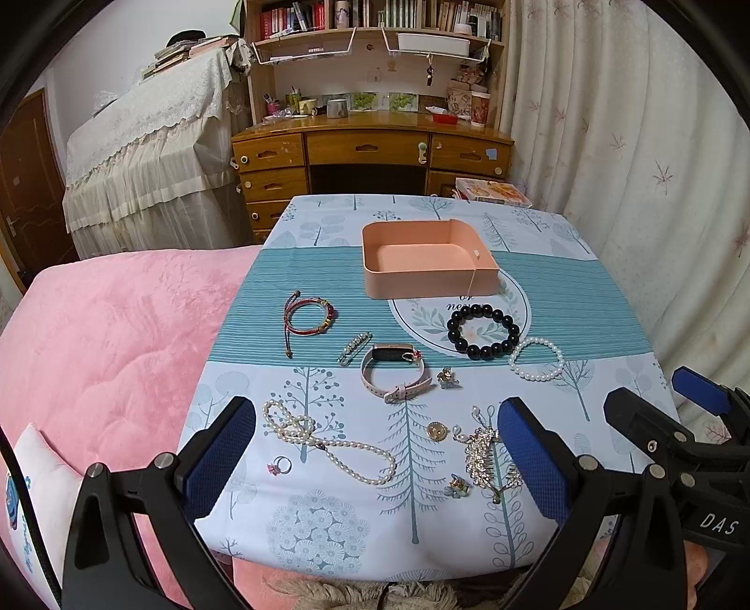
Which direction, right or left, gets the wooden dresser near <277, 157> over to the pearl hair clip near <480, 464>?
right
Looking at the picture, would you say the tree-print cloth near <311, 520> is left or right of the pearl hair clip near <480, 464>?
left
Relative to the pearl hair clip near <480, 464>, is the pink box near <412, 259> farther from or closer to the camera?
farther
